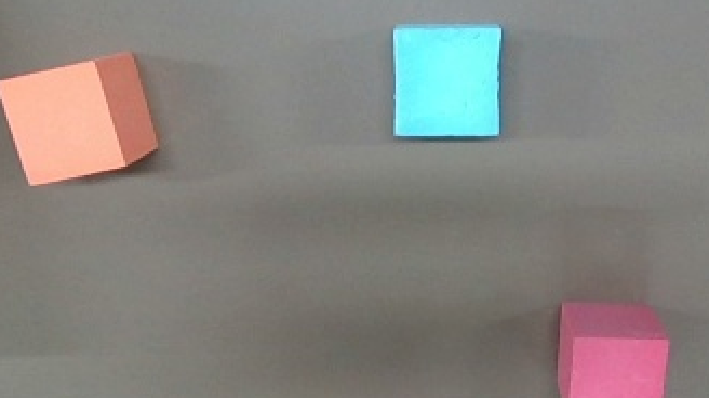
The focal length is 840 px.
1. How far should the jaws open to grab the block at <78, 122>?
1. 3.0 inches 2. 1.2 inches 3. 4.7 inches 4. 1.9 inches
1. 3.0 inches
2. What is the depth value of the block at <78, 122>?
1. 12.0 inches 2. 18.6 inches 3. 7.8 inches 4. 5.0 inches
2. 18.6 inches
